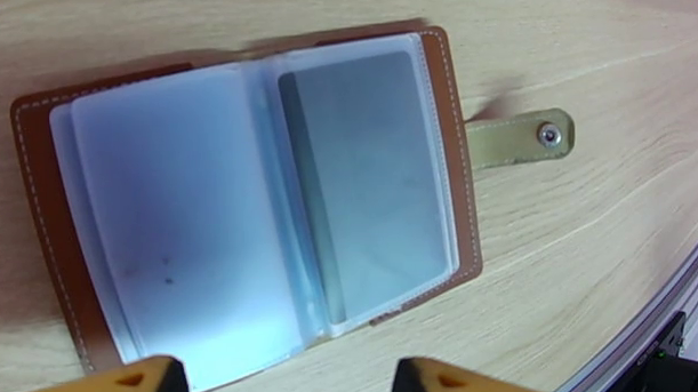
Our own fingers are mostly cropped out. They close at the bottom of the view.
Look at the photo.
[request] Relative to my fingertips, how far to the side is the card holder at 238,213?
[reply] 0.015 m to the left.
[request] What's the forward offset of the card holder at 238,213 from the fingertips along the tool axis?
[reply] Roughly 0.058 m.
